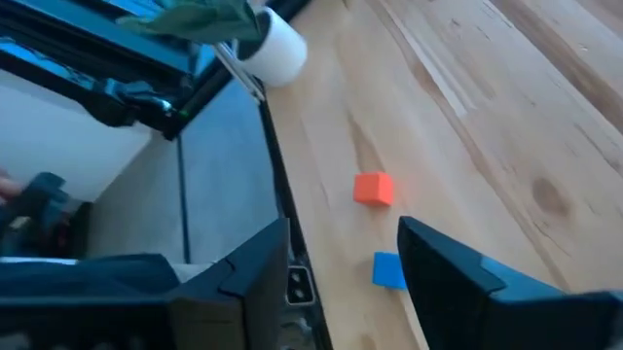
How far do the arm's fingertips sit from the red-orange bar block near (373,193) (centimetres)?
22.0
Identify whether the blue cube near (387,277) is left or right of the gripper in the image.
right
Am I supposed to move up or down in my camera frame to point at the blue cube near (387,277)?
down
What depth would a depth sensor at the camera report for the blue cube near (387,277) (centimetres)?
29.2
